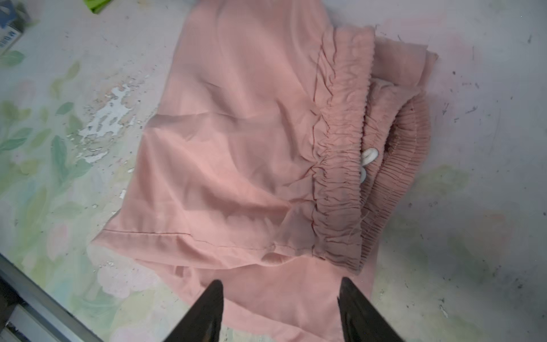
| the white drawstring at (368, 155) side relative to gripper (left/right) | right |
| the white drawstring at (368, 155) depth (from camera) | 164 mm |
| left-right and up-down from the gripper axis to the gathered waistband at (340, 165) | 56 mm to the right, 22 mm up |
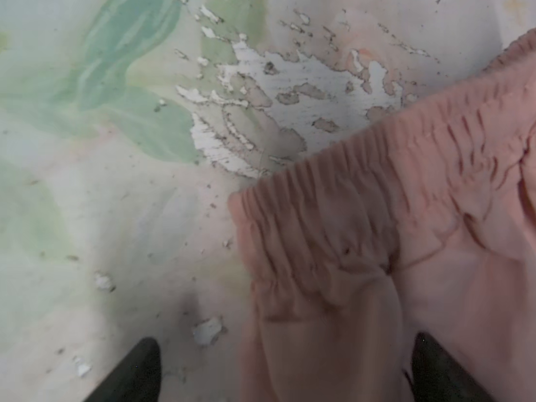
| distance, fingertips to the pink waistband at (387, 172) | 67 mm |
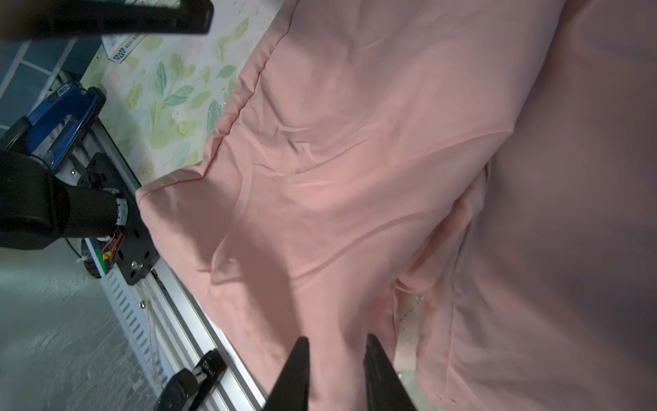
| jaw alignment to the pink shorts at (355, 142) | 20 mm to the right, 51 mm up |
